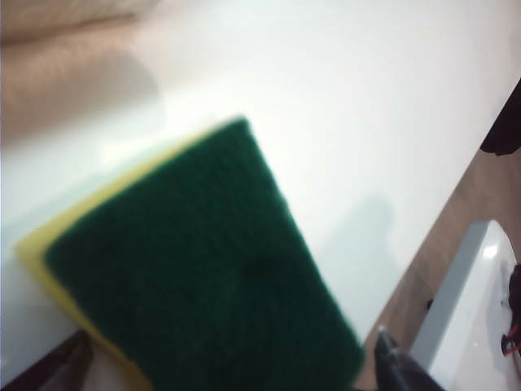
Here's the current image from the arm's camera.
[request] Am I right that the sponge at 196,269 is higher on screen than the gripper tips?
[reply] yes
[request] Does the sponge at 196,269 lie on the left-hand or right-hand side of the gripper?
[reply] left
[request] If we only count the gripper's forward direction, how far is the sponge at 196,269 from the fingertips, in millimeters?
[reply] 32
